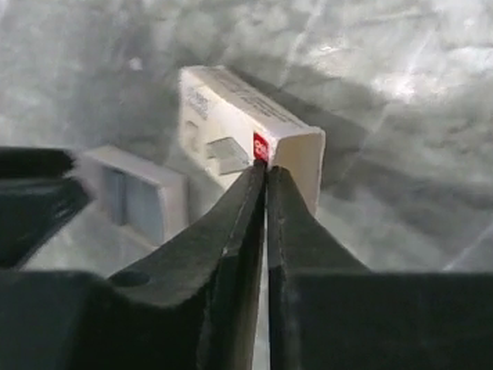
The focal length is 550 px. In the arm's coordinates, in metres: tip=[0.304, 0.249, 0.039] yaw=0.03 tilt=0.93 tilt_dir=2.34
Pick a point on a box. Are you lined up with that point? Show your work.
Box: pixel (234, 125)
Going straight down, the gripper lands at: (323, 158)
Gap right in the image ≈ -0.012 m
Gap up in the image ≈ 0.013 m
Image right, in the arm's axes = (cos(yaw), sin(yaw)) = (cos(0.03), sin(0.03)) = (1.000, 0.030)
Image up, in the arm's axes = (-sin(yaw), cos(yaw)) = (-0.030, 1.000)
Move = gap right × image right + gap up × image up = -0.012 × (1.000, 0.030) + 0.013 × (-0.030, 1.000) = (-0.012, 0.013) m
Target = tip + move = (0.304, 0.249) + (-0.012, 0.013) = (0.292, 0.262) m
Distance to move = √((-0.012)² + 0.013²) = 0.018 m
Lined up (within 0.02 m)? 0.018 < 0.02, so yes
